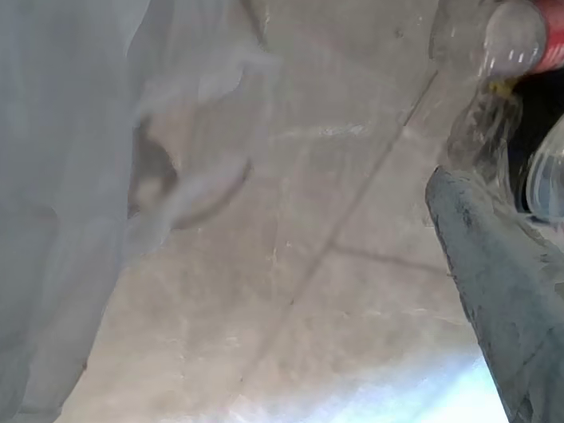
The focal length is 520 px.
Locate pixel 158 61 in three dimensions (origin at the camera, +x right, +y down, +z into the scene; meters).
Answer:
(-0.091, -0.112, 0.372)

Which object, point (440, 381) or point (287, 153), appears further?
point (440, 381)

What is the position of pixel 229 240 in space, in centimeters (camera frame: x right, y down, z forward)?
(-5.6, 3.0, 53.5)

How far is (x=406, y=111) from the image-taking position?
51.1cm

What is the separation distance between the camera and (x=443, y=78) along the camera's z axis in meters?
0.503

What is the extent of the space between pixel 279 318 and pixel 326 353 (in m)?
0.122

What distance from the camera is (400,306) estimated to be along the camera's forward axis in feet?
2.421

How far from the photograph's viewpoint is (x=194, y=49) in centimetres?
37.8

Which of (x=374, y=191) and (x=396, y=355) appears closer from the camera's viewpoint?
(x=374, y=191)

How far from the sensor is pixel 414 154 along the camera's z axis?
0.559 meters

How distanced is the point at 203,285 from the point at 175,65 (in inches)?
10.18

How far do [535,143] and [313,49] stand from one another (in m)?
0.250

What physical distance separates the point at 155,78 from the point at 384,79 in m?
0.206

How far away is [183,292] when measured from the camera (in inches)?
21.62

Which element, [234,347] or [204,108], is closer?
[204,108]

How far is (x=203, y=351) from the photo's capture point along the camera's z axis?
0.614m

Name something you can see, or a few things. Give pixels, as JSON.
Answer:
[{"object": "clear bottle", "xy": [550, 30]}, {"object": "bag", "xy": [16, 186]}]

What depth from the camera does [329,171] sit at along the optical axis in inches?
20.90
